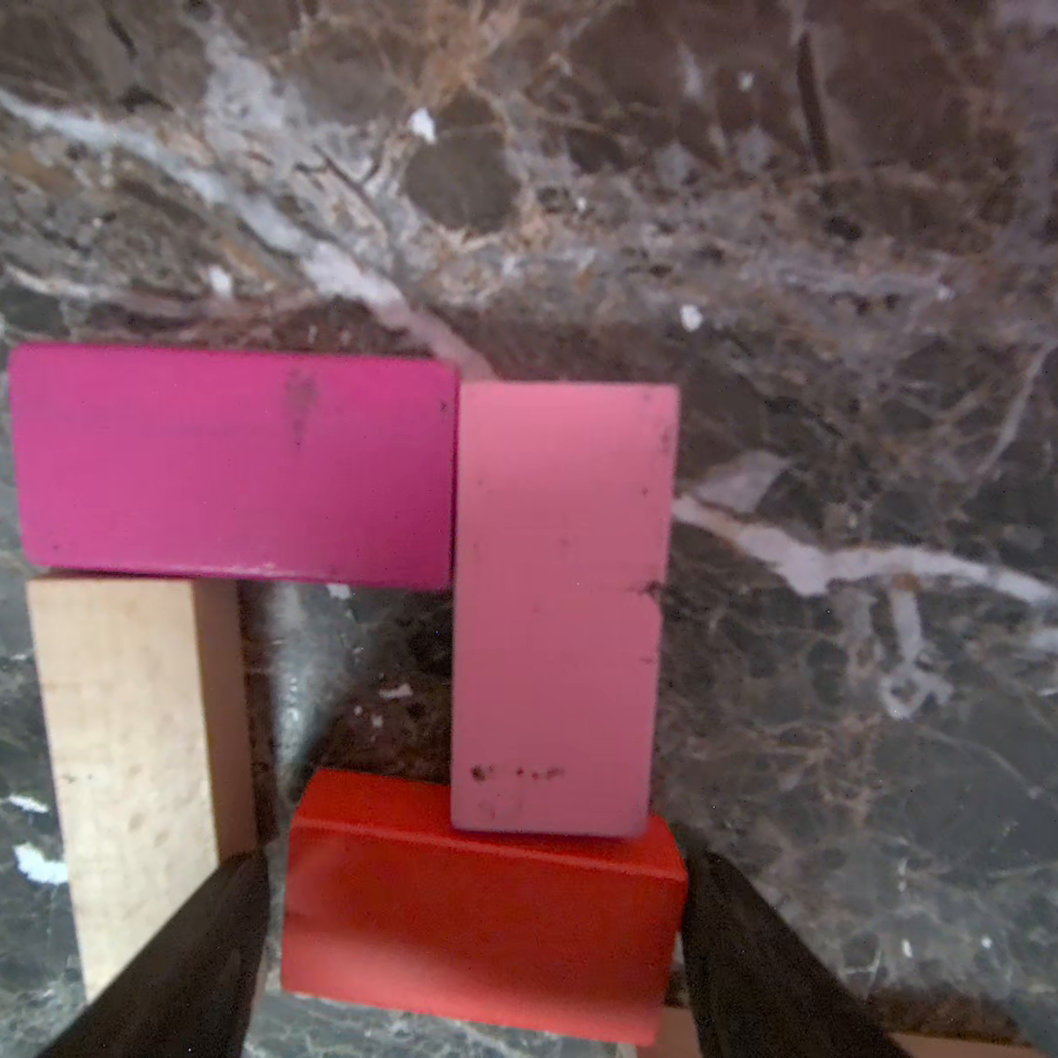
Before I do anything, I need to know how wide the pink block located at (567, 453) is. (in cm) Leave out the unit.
2.8
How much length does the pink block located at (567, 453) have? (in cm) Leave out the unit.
6.0
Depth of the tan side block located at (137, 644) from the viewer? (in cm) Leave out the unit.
8.5
